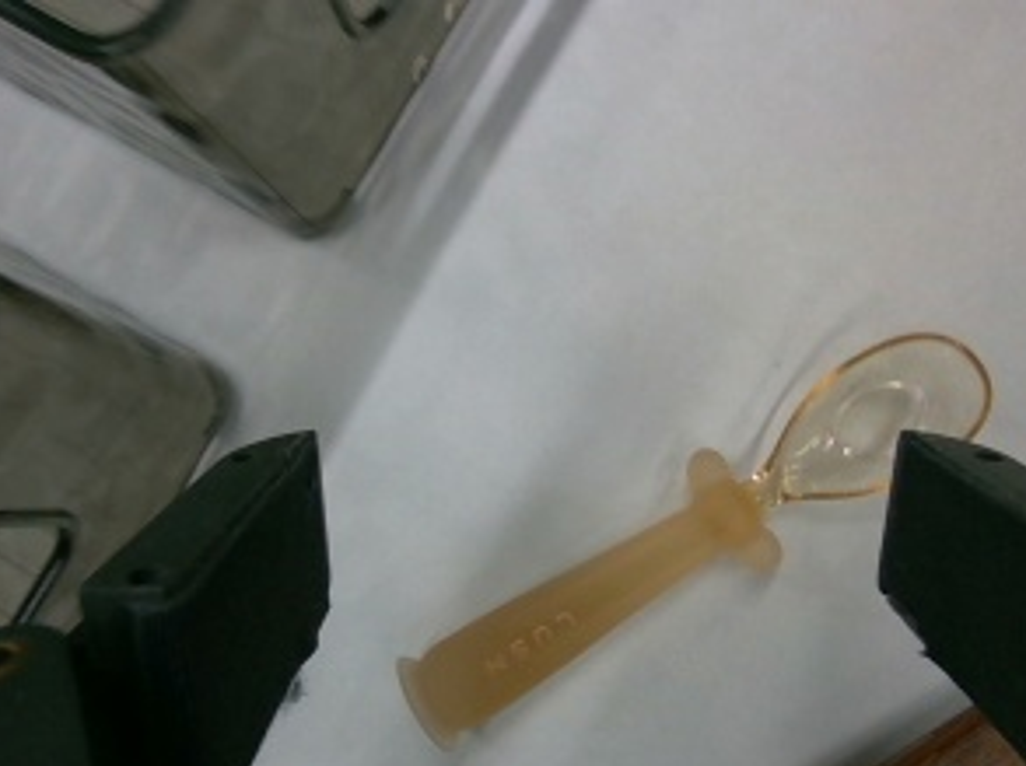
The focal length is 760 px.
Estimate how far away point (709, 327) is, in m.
0.166
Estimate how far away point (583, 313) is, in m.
0.168
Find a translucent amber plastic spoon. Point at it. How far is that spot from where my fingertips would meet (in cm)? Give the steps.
Where the fingertips would meet: pixel (610, 470), depth ≈ 11.4 cm
Translucent amber plastic spoon: pixel (915, 383), depth ≈ 16.2 cm
Forward = object depth - fingertip depth = 16.2 - 11.4 = 4.8 cm
Right of the fingertips ≈ 6.9 cm
Down from the fingertips ≈ -1.5 cm
Straight-line distance = √(forward² + right² + down²) = √(4.8² + 6.9² + (-1.5)²) = 8.5 cm
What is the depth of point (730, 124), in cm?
17.0
